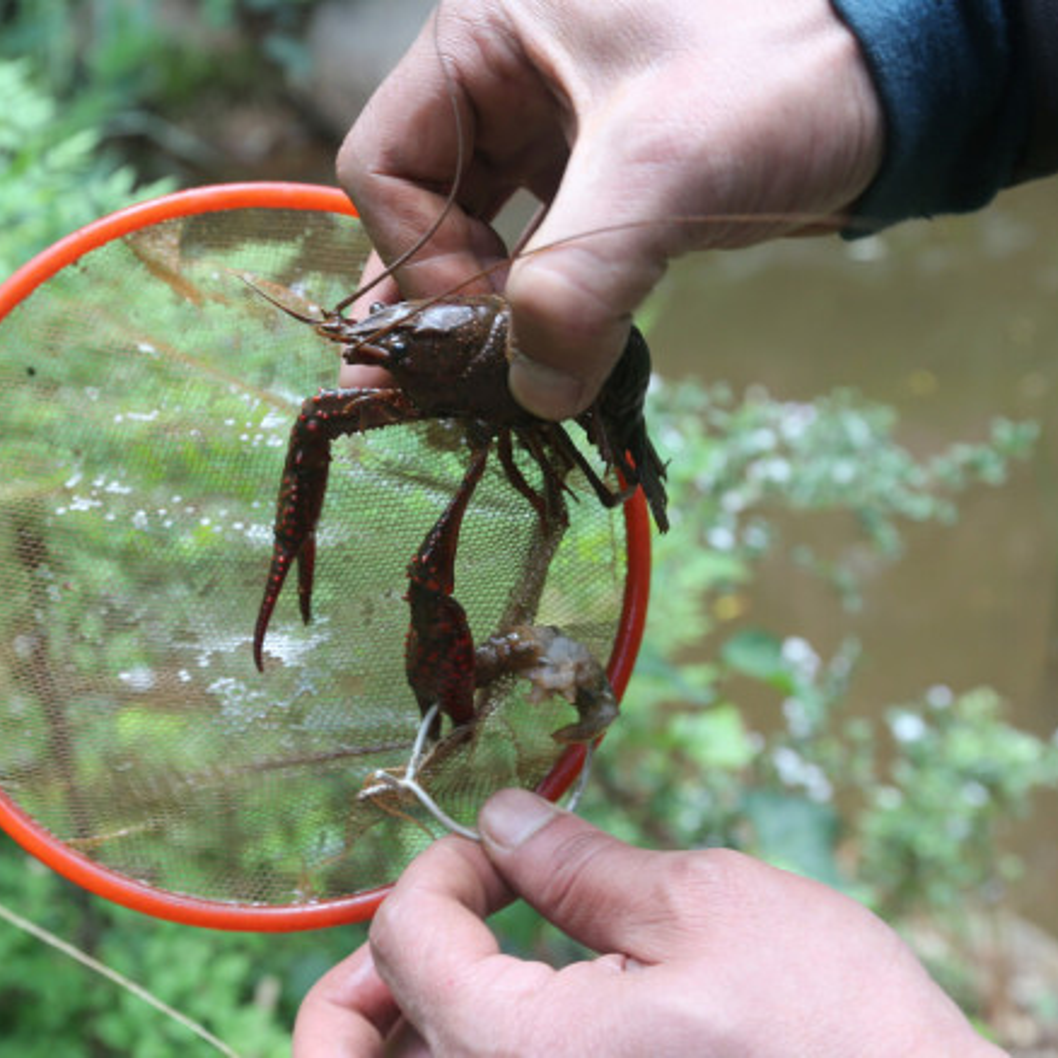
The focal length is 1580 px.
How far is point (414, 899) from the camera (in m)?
0.289
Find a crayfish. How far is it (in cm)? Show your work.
Position in the image: (496, 426)
Edges: (452, 721), (462, 300)
Span in pixels = √((462 - 452)² + (721 - 300)²) = 421 px
Actual span ≈ 8.3 cm
Distance from the camera = focal length · actual span / span in pixels = 1580 · 8.3 / 421 = 31.1 cm
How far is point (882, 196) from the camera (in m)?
0.304
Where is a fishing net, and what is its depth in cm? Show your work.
Position in the image: (170, 571)
Edges: (3, 288), (402, 861)
Span in pixels = √((402 - 3)² + (861 - 288)²) = 698 px
Actual span ≈ 15.1 cm
Distance from the camera = focal length · actual span / span in pixels = 1580 · 15.1 / 698 = 34.2 cm
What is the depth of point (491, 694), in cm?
32.6
